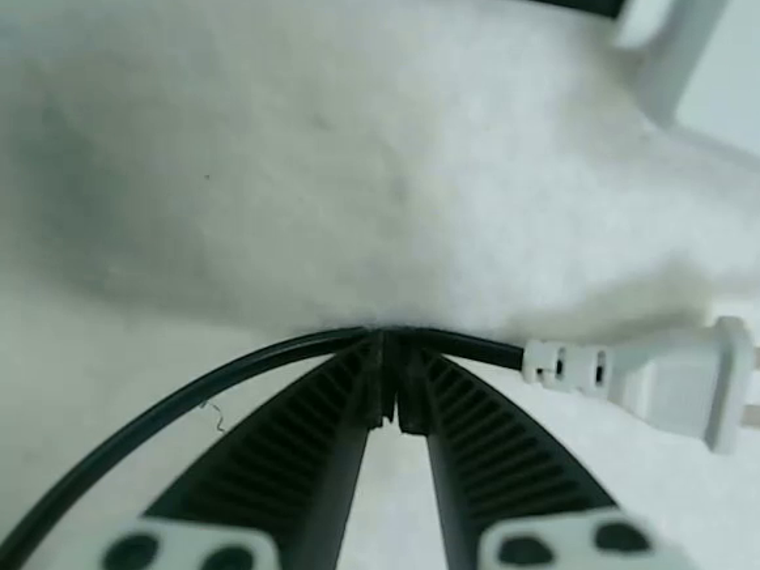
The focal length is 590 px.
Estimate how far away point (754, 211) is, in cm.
13.0
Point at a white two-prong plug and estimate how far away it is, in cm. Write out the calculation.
Pixel: (678, 378)
Opposite edges: (660, 427), (697, 328)
Size in the image = √((697 − 660)² + (427 − 328)²) = 106 px
Actual size ≈ 2.4 cm
Distance = focal length × actual size / size in the image = 590 × 2.4 / 106 = 13.4 cm
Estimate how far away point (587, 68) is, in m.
0.116
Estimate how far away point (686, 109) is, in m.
0.102
